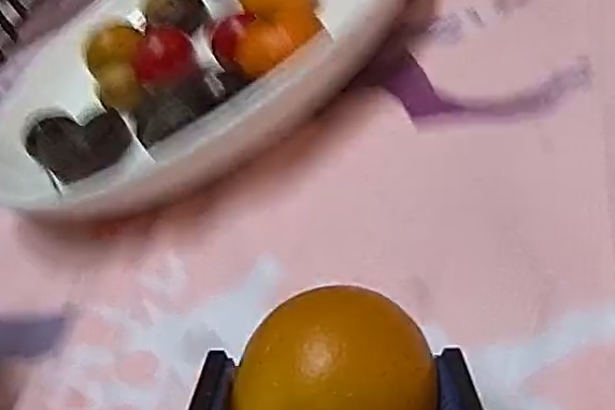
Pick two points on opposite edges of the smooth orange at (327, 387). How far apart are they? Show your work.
Physical size ≈ 3.5 cm
Endpoints: (232, 387), (435, 387)
Apparent size = 435 - 232 = 203 px
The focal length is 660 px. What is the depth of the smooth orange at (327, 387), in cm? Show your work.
Depth = focal length * physical size / apparent size = 660 * 3.5 / 203 = 11.4 cm
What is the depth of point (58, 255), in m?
0.284
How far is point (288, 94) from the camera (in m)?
0.228
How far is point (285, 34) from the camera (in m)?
0.246
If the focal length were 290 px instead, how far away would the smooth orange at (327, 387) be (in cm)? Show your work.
Depth = focal length * physical size / apparent size = 290 * 3.5 / 203 = 5.0 cm
